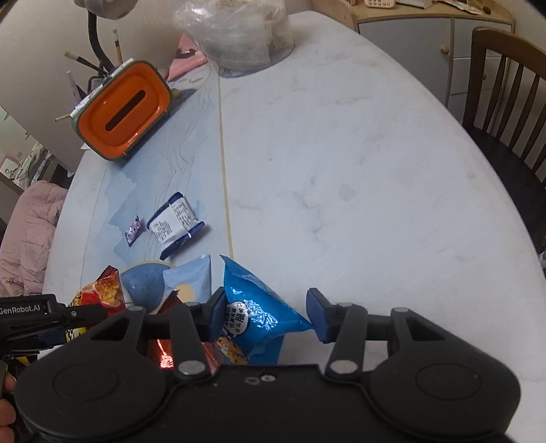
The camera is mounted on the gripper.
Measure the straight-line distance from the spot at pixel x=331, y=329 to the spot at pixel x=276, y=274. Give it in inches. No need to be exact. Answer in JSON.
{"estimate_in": 6}
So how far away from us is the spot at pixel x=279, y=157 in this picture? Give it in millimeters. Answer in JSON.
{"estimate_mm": 312}
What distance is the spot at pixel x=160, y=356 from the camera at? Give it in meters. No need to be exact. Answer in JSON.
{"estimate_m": 0.16}
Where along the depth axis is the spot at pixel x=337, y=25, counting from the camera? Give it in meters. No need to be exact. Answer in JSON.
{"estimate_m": 0.48}
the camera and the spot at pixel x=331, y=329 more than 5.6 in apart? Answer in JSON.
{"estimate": false}
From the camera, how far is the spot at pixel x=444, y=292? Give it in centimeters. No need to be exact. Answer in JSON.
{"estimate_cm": 18}
